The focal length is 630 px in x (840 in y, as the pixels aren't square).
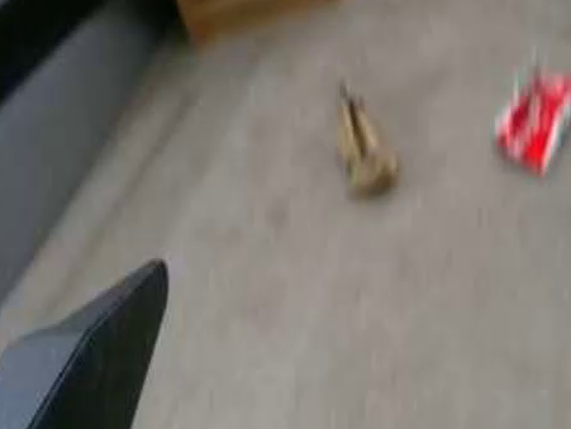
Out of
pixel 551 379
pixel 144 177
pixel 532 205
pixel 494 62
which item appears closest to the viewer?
pixel 551 379

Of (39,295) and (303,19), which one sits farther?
(303,19)

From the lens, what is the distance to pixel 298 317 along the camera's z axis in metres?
0.77

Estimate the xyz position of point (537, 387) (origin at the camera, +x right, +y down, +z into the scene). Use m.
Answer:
(0.231, 0.120, 0.550)

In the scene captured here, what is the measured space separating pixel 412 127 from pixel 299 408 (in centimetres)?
41.1

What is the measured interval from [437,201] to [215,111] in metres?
0.61

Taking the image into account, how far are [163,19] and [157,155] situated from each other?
576mm

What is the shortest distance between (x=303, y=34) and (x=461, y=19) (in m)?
0.39

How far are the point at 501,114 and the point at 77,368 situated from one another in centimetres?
84.0

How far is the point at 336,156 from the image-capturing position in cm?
97.6

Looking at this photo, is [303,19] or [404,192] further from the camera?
[303,19]

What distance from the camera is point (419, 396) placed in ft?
1.99

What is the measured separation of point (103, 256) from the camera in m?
1.08

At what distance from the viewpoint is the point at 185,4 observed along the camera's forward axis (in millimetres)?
1563

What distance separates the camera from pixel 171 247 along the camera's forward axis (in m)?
1.01

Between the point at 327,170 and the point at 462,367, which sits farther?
the point at 327,170

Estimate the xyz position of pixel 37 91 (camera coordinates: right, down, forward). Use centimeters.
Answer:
(-46.9, -17.8, 126.2)

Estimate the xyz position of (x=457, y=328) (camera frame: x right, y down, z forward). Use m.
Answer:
(0.181, 0.090, 0.641)

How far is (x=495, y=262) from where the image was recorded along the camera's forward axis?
0.68 meters

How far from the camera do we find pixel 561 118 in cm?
76.4

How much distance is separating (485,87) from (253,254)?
1.303 ft

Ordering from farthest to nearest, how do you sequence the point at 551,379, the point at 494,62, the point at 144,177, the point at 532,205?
the point at 144,177
the point at 494,62
the point at 532,205
the point at 551,379

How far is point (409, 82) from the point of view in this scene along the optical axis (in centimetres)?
103.2
